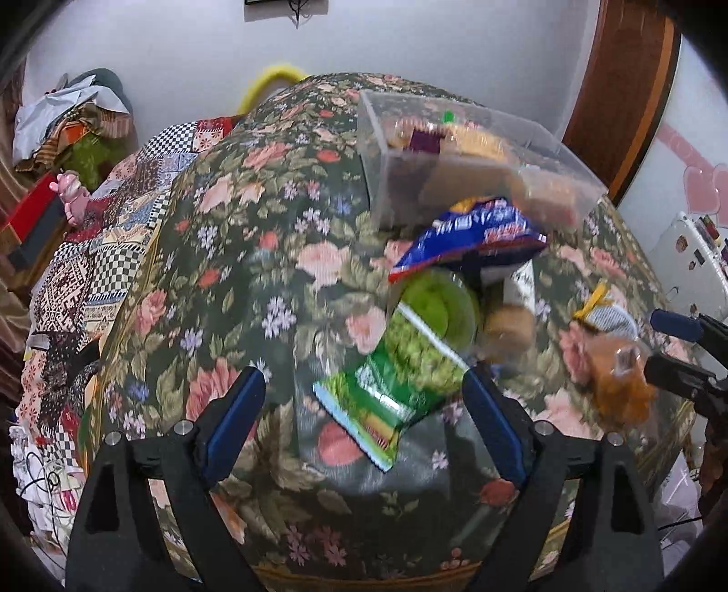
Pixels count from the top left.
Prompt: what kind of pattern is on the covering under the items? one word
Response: Floral

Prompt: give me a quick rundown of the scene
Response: A table with a patterned cover holds a big clear bin of items, with a green packet, a blue packet and a round clear tub in front of it. Dark gripper fingers reach in from the bottom edge, and more dark gripper parts show at the right. A patchwork-style fabric and a pink toy are off to the left.

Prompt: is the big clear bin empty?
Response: No, it has items in it.

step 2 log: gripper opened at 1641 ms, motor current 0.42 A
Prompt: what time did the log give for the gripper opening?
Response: 1641 ms

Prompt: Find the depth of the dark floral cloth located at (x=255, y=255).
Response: 0.201 meters

